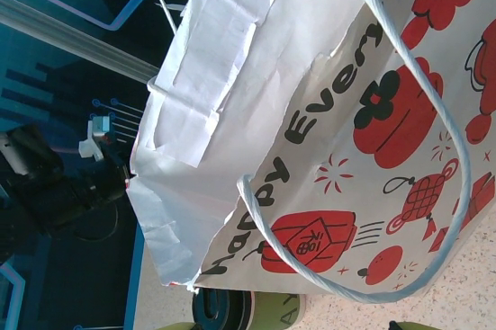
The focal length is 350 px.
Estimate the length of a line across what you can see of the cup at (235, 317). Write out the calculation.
Actual span ≈ 12.4 cm
Endpoints: (193, 315), (297, 322)
Span in the image = sqrt((297 - 193)^2 + (322 - 315)^2) = 104 px
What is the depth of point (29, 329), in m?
0.702
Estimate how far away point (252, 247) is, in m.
0.181
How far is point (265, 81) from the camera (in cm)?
26.0
